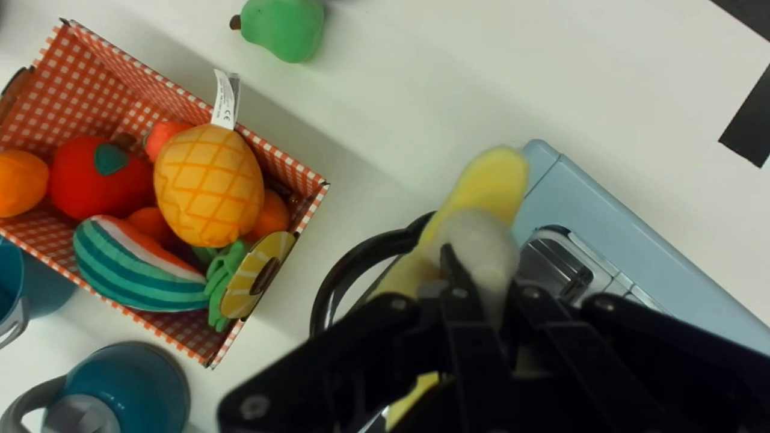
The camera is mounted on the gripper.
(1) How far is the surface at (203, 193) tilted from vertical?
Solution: 79 deg
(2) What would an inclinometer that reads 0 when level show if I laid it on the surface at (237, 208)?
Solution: 47 deg
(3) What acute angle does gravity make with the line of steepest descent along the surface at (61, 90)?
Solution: 16 deg
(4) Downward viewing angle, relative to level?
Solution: 88 deg
